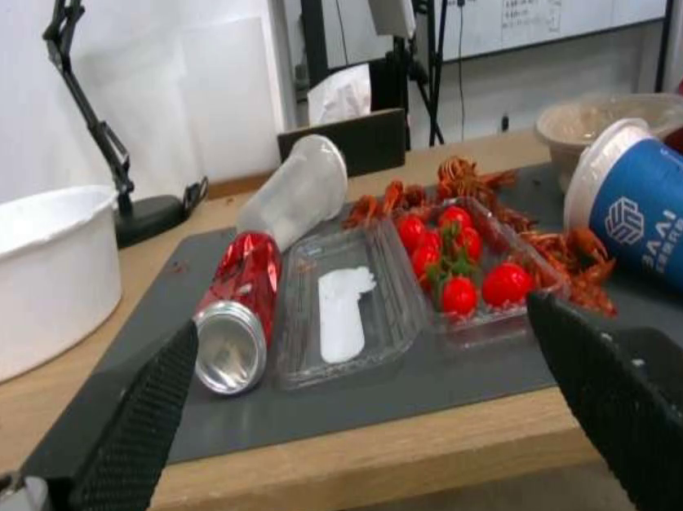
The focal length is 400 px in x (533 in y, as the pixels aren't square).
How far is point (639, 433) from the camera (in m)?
0.077
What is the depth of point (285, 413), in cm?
26.2
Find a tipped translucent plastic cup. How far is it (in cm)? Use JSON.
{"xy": [299, 189], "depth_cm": 49.3}
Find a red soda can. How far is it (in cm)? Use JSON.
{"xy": [241, 309], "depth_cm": 26.8}
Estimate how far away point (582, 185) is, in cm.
32.9
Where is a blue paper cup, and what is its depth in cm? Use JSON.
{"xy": [654, 218], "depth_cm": 28.8}
